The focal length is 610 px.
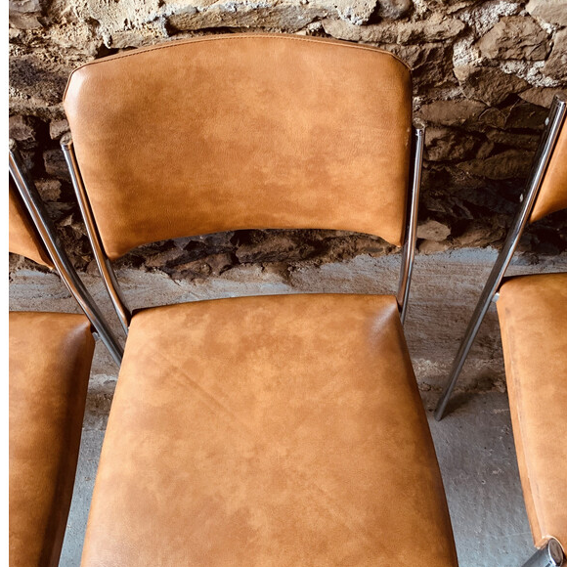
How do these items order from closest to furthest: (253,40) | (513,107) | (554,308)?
(253,40) < (554,308) < (513,107)

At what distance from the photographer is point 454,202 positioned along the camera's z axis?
1225 mm

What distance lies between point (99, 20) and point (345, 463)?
0.76m

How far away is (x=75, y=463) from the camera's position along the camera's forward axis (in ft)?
2.78

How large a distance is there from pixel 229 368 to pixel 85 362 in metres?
0.23

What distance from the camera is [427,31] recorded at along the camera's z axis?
3.16 feet

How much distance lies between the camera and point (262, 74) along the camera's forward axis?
2.49 ft

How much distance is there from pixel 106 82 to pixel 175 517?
1.73ft

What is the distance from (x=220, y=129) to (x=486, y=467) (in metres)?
0.91

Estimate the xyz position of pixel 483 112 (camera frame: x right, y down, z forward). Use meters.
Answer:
(0.35, -0.29, 1.07)

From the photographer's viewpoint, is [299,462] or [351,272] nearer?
[299,462]

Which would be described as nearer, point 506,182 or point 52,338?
point 52,338

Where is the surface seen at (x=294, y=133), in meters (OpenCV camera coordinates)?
(0.01, -0.19, 0.80)

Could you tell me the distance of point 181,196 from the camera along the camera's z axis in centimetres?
85

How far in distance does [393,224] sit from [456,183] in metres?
0.40

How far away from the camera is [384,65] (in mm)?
731

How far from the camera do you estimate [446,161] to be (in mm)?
1155

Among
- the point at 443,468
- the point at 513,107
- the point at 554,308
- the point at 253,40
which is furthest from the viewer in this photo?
the point at 443,468

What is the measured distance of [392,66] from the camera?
2.40ft

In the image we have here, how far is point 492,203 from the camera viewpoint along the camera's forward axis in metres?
1.21

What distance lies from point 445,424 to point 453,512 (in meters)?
0.20

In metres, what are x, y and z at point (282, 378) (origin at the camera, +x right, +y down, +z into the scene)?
(0.00, 0.14, 0.86)

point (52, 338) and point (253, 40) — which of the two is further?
point (52, 338)
